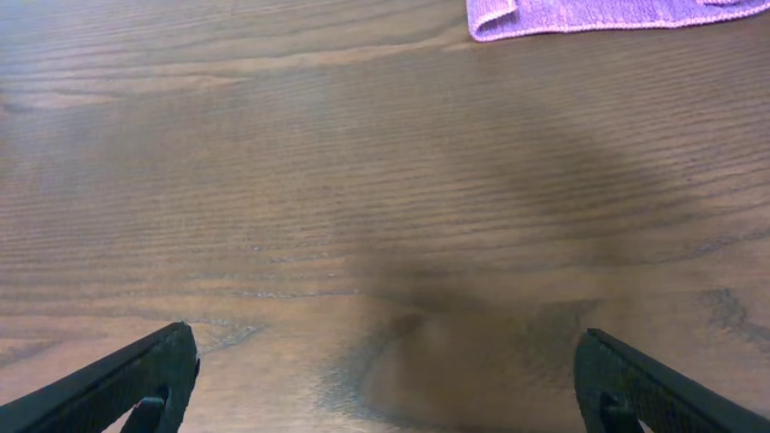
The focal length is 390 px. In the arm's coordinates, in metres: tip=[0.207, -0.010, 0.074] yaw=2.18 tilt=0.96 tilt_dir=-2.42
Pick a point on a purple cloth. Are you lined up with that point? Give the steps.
Purple cloth: pixel (503, 22)
Where the gripper would land if lowered vertically: (412, 393)
Gap right in the image ≈ 0.070 m
Gap up in the image ≈ 0.231 m
Image right, in the arm's axes = (cos(yaw), sin(yaw)) = (cos(2.18), sin(2.18)) = (-0.572, 0.820)
Image up, in the arm's axes = (-sin(yaw), cos(yaw)) = (-0.820, -0.572)
Move = gap right × image right + gap up × image up = 0.070 × (-0.572, 0.820) + 0.231 × (-0.820, -0.572) = (-0.229, -0.075) m
New position = tip + move = (0.207, -0.010) + (-0.229, -0.075) = (-0.022, -0.085) m
Distance to move = √((-0.229)² + (-0.075)²) = 0.241 m
Lined up (within 0.02 m)? 0.241 ≥ 0.02, so no
